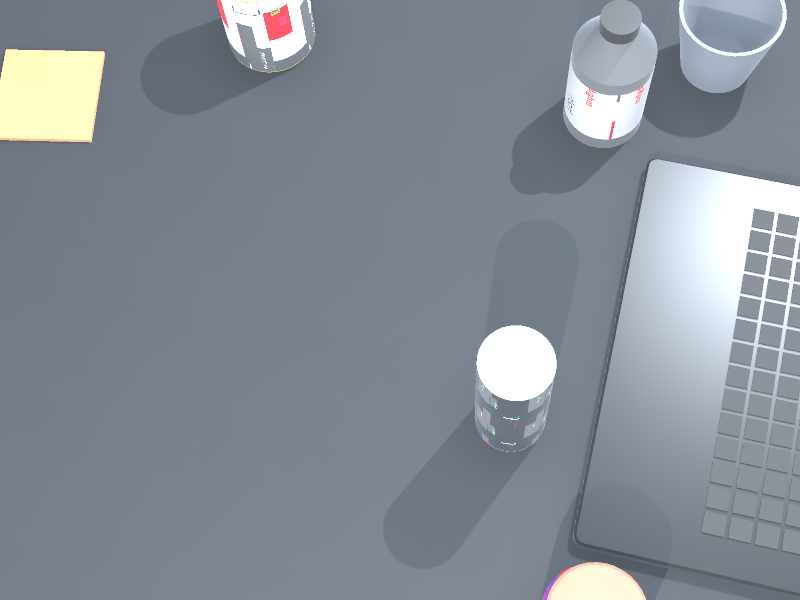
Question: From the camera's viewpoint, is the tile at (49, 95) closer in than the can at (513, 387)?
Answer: No.

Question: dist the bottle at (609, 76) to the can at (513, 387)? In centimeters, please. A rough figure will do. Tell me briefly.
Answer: Around 27 cm.

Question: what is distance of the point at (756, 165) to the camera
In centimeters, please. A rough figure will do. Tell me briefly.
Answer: Close to 108 cm.

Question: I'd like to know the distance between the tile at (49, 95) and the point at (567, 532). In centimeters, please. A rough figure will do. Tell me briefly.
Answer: 56 cm or so.

